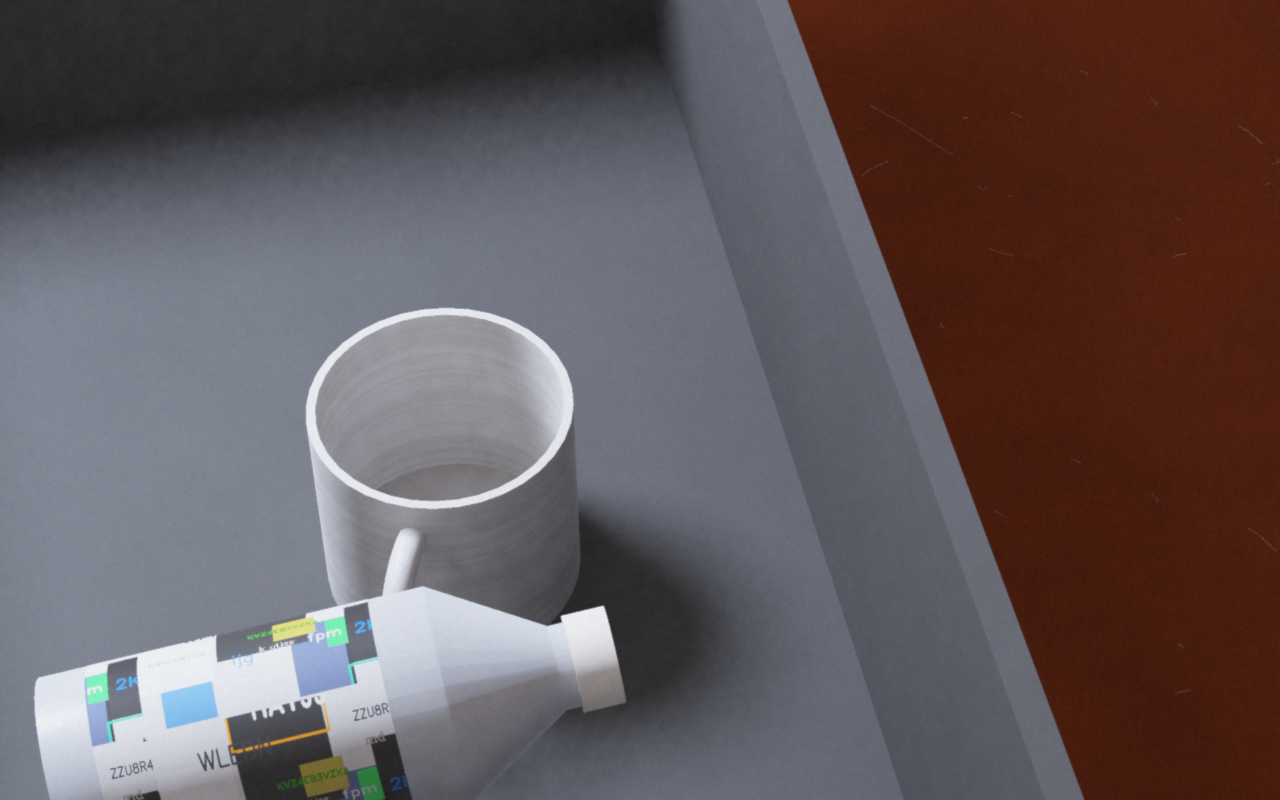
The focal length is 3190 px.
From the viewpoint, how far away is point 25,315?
1.232 m

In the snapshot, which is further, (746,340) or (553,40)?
(553,40)

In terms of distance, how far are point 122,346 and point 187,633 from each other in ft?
0.470

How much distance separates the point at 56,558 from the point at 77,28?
232 mm

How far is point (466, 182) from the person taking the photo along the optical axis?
1.277m

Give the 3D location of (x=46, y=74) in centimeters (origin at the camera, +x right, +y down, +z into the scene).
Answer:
(-23.7, -13.0, 127.5)

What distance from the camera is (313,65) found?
51.24 inches

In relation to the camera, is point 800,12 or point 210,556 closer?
point 210,556

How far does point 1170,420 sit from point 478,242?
0.278 m

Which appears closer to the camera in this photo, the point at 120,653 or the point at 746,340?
the point at 120,653

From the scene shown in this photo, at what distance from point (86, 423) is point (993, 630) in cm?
42.1

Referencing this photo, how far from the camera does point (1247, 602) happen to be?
113.4 cm

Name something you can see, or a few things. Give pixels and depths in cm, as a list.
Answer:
- mug (446,442): 116.4 cm

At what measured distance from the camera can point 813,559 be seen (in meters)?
1.146

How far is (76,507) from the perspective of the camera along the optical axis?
1167 millimetres

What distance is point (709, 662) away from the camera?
1.116 meters

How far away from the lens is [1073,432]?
1188mm

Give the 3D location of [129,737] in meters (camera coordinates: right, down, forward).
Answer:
(-0.149, 0.098, 0.930)
